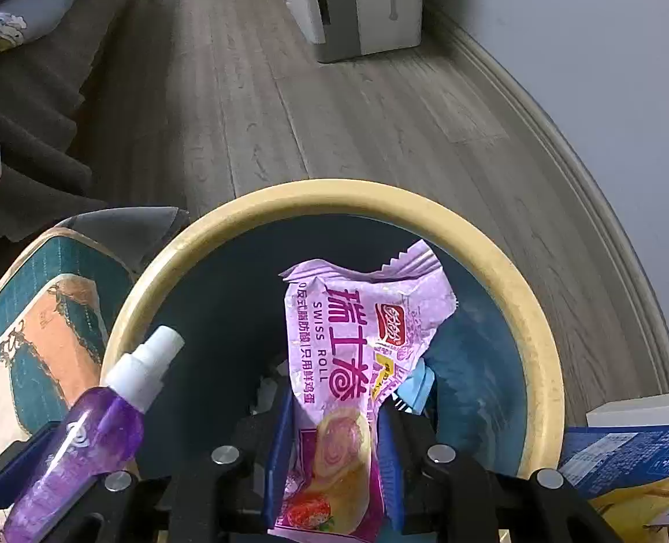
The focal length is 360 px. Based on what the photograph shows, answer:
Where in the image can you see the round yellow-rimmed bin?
(539, 341)

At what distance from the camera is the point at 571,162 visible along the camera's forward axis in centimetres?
42.5

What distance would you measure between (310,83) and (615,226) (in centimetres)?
58.4

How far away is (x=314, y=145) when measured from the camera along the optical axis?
56.0 centimetres

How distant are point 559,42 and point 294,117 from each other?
0.458 meters

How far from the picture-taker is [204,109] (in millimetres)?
641

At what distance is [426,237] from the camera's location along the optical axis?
0.640 ft

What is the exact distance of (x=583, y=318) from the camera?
40.3 cm

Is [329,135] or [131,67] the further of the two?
[131,67]

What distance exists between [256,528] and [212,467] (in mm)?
18

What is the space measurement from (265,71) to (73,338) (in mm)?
657

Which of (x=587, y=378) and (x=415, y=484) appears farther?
(x=587, y=378)

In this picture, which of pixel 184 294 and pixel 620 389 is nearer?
pixel 184 294

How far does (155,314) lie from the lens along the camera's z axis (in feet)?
0.638

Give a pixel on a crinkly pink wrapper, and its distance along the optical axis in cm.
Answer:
(350, 387), 10.8 cm

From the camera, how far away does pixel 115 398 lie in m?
0.109

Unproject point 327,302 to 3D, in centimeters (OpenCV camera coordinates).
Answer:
(-0.2, 1.0, 11.3)

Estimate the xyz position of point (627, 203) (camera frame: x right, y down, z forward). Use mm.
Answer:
(382, -100, 342)

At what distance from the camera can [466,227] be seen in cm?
18.1
